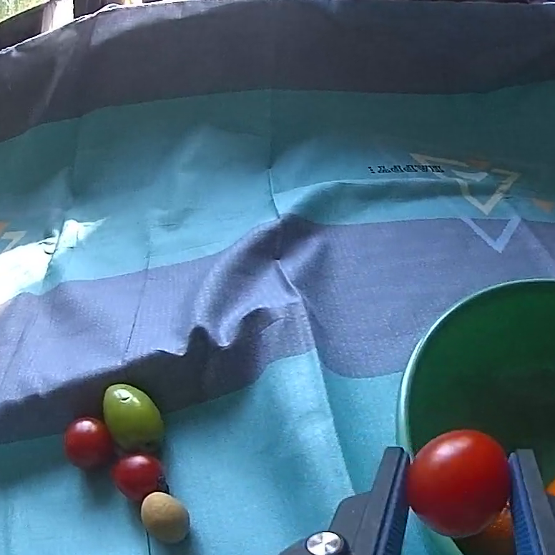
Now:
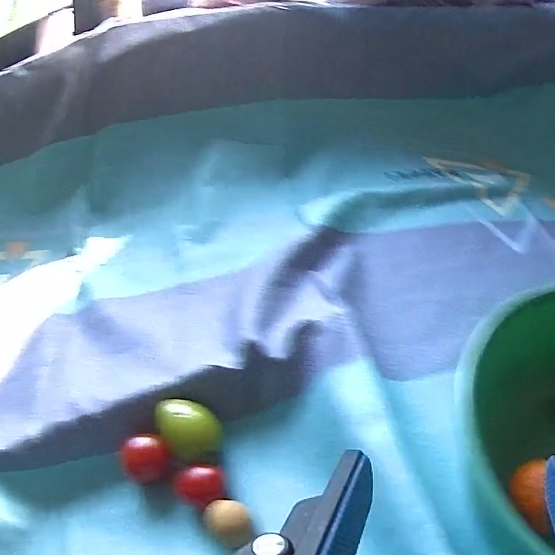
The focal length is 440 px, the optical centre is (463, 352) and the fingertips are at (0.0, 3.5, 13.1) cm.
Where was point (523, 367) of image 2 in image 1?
[490, 368]
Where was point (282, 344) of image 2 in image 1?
[231, 332]
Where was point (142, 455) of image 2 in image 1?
[84, 440]
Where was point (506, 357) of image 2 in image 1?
[469, 356]
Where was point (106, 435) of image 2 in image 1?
[53, 416]
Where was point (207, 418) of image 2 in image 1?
[149, 405]
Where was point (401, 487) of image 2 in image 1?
[336, 490]
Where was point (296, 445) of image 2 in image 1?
[238, 439]
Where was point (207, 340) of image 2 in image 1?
[160, 325]
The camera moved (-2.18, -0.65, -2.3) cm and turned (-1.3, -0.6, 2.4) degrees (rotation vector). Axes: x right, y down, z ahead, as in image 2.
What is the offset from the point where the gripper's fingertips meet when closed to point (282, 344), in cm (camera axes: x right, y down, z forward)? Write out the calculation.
Same point in image 1: (231, 332)
Lens distortion: too large to triangulate
Depth ≈ 25.5 cm
Right of the camera ≈ -11.2 cm
Down from the camera ≈ -0.5 cm
From the fingertips = (right, down, depth) - fingertips = (-11.2, -0.5, 25.5) - (0.0, 3.5, 13.1) = (-11.2, -4.0, 12.4) cm
Between the fingers? no
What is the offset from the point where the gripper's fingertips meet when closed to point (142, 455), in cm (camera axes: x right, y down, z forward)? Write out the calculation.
Same point in image 1: (84, 440)
Lens distortion: too large to triangulate
Depth ≈ 19.8 cm
Right of the camera ≈ -18.5 cm
Down from the camera ≈ 5.9 cm
From the fingertips = (right, down, depth) - fingertips = (-18.5, 5.9, 19.8) - (0.0, 3.5, 13.1) = (-18.5, 2.4, 6.7) cm
Between the fingers? no
